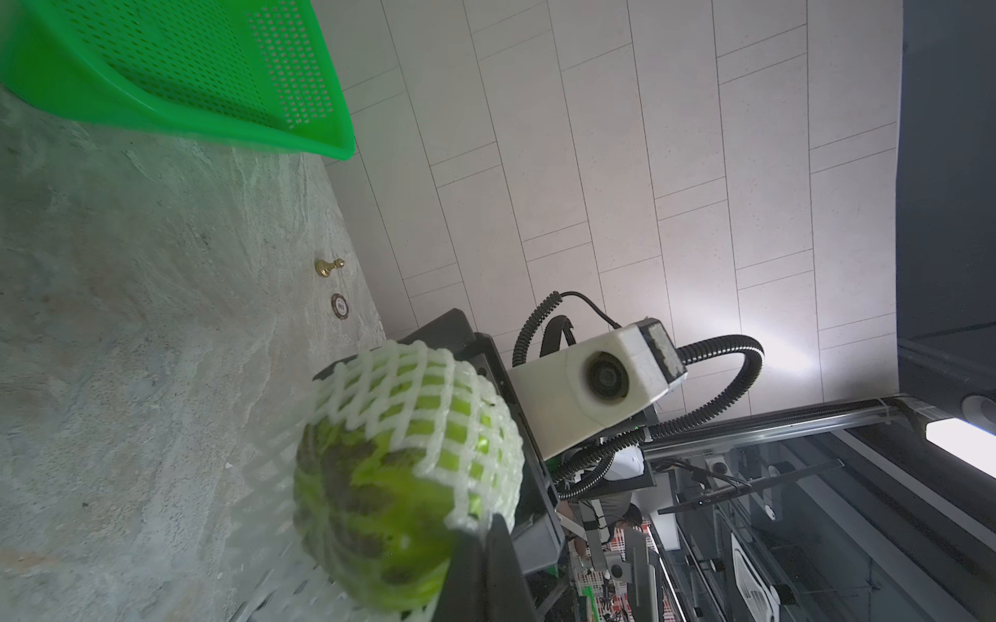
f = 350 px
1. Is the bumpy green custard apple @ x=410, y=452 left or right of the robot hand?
Left
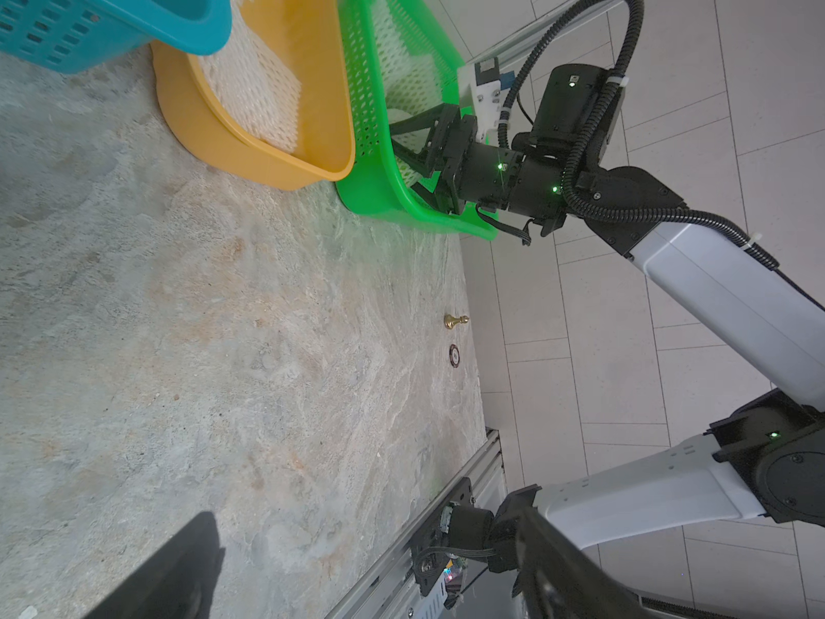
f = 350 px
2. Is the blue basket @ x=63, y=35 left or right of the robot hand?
Left
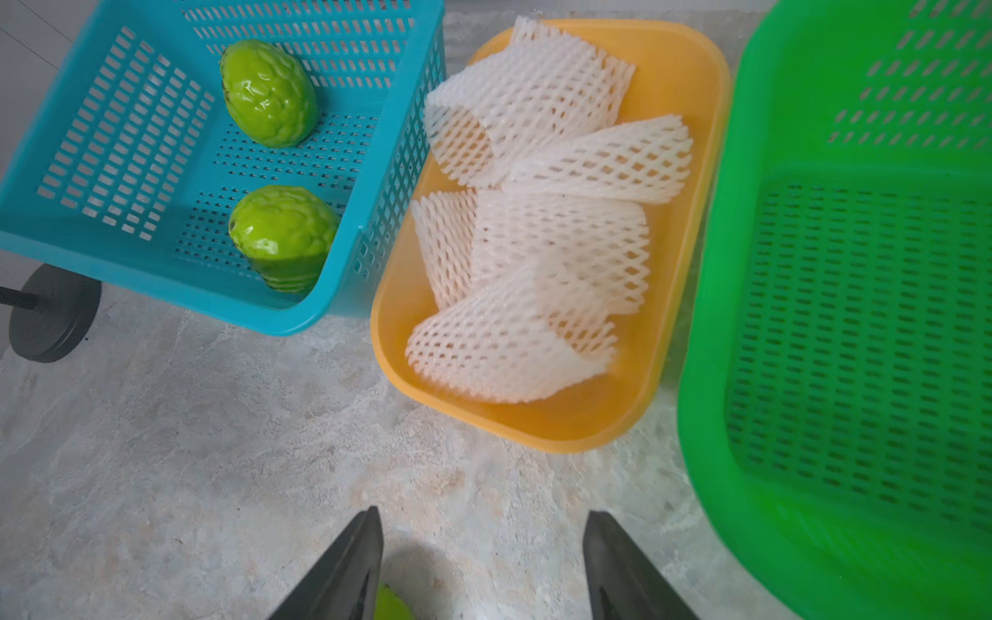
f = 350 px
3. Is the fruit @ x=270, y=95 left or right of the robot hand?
Left
